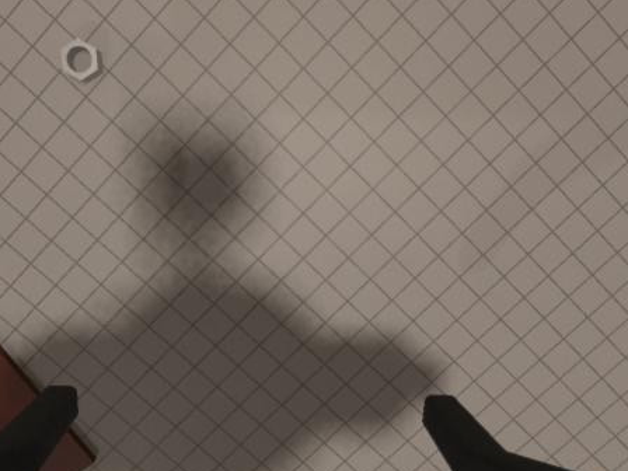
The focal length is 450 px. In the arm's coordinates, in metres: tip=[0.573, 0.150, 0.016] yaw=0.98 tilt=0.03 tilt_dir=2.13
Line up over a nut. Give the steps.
Nut: at (70, 55)
Going straight down, the gripper lands at: (251, 355)
Offset right in the picture ≈ -0.053 m
Offset up in the picture ≈ 0.090 m
Picture right, in the arm's axes = (cos(yaw), sin(yaw)) = (cos(0.98), sin(0.98)) = (0.557, 0.830)
Picture up, in the arm's axes = (-sin(yaw), cos(yaw)) = (-0.830, 0.557)
Move = offset right × picture right + offset up × picture up = -0.053 × (0.557, 0.830) + 0.090 × (-0.830, 0.557) = (-0.104, 0.006) m
Target = tip + move = (0.573, 0.150) + (-0.104, 0.006) = (0.469, 0.156) m
Distance to move = √((-0.104)² + 0.006²) = 0.104 m
Lined up before the move (within 0.02 m)? 0.104 ≥ 0.02, so no
